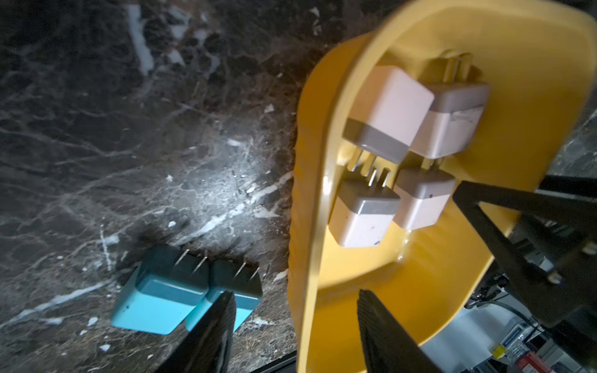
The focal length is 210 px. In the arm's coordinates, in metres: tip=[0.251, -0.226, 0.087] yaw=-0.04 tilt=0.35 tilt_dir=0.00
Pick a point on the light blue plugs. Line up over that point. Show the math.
Light blue plugs: pixel (158, 297)
Spot straight below the gripper: (261, 212)
Offset right in the image: about -0.070 m
Offset up in the image: about -0.025 m
Image right, in the arm's axes = (cos(yaw), sin(yaw)) = (cos(-0.04), sin(-0.04)) = (0.999, -0.040)
Image up, in the arm's axes = (-sin(yaw), cos(yaw)) = (0.040, 0.999)
Move = offset right * image right + offset up * image up = -0.070 * (0.999, -0.040) + (-0.025) * (0.040, 0.999) = (-0.071, -0.022) m
Goal = tip + move = (0.251, -0.226) + (-0.071, -0.022) = (0.180, -0.248) m
Distance to move = sqrt((-0.071)^2 + (-0.022)^2) = 0.074 m
Lined up to begin with (within 0.02 m)? 0.074 >= 0.02, so no
